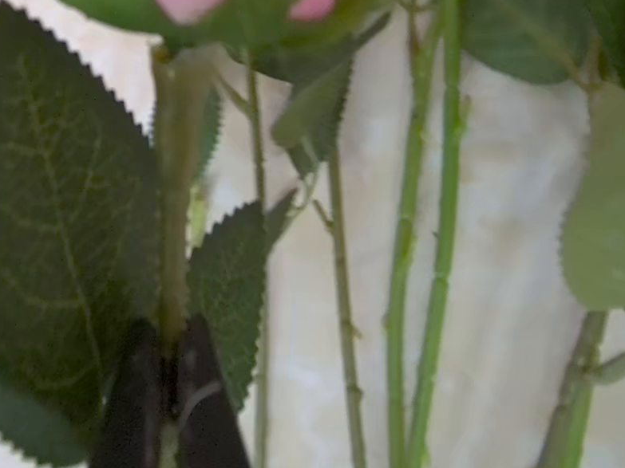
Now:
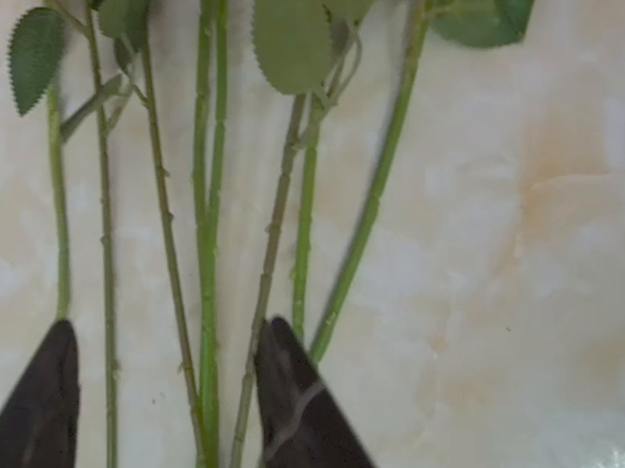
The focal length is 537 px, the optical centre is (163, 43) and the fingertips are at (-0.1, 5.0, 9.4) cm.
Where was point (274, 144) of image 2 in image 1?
[519, 313]
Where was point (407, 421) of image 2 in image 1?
out of view
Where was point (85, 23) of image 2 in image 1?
[247, 98]
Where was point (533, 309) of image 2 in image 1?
out of view
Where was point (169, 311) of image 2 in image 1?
out of view
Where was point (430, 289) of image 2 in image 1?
out of view
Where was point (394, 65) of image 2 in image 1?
out of view
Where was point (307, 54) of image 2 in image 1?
out of view
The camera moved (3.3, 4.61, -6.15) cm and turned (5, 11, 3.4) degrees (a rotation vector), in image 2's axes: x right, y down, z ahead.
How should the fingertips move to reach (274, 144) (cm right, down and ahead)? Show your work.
Match in image 1: (519, 313)
Lens distortion: small
Without the rotation = (519, 313) rotated by (-5, -11, -3.4) degrees = (413, 325)
Shift in y = 325 - 144 = 181 px
Pixels from centre = 325 - 43 = 282 px
Depth = (focal length * move down - pixels from centre * move ahead) / shift = (537 * 4.61 - 282 * (-6.15)) / 181 = (2475.57 - (-1734.3)) / 181 = 4209.87 / 181 = 23.3 cm
Right of the camera ~ 4.8 cm
Down from the camera ~ 4.1 cm
Offset = (right, down, depth) - fingertips = (4.8, 4.1, 23.3) - (-0.1, 5.0, 9.4) = (4.9, -0.9, 13.9) cm
Would the fingertips close on that exact spot? no
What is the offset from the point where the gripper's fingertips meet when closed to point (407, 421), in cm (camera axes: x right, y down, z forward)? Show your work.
Match in image 1: out of view, so can't triangulate
Depth ~ 20.6 cm
Right of the camera ~ 9.4 cm
Down from the camera ~ 13.6 cm
Offset = (right, down, depth) - fingertips = (9.4, 13.6, 20.6) - (-0.1, 5.0, 9.4) = (9.5, 8.6, 11.2) cm
Would the fingertips close on that exact spot? no
